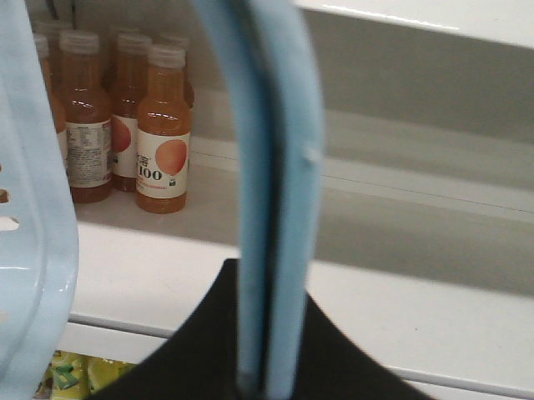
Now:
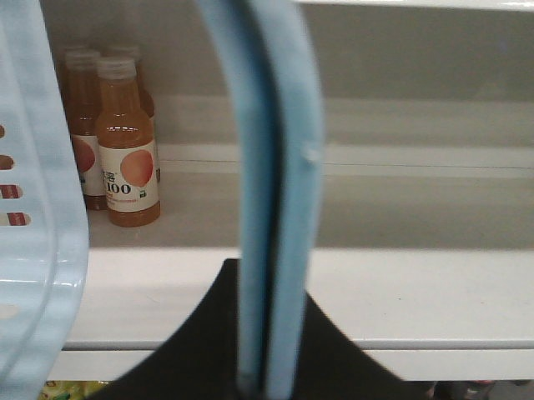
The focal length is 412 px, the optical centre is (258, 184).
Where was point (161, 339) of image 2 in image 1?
[173, 329]
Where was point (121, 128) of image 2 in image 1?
[162, 116]
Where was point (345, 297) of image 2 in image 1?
[360, 317]
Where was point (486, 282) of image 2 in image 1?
[505, 325]
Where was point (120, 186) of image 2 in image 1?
[152, 171]
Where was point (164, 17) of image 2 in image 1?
hidden
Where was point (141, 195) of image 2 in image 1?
[170, 183]
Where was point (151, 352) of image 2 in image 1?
[161, 340]
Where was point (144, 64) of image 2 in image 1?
[191, 56]
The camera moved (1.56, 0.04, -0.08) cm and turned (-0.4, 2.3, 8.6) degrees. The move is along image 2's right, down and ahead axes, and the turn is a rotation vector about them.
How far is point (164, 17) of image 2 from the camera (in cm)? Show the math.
Same point in image 1: hidden, so can't triangulate
Depth by eye ≈ 57.1 cm
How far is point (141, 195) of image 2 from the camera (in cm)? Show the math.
Same point in image 1: (170, 183)
Lens distortion: small
Without the rotation = (170, 183) rotated by (0.4, -2.3, -8.6) degrees = (153, 195)
Parallax in x = 153 - 141 = 12 px
Pixels from centre = 153 - 258 = -105 px
Depth = (focal length × move right - pixels from centre × move ahead) / parallax = (412 × 1.56 - (-105) × (-0.08)) / 12 = (642.72 - 8.4) / 12 = 634.32 / 12 = 52.9 cm
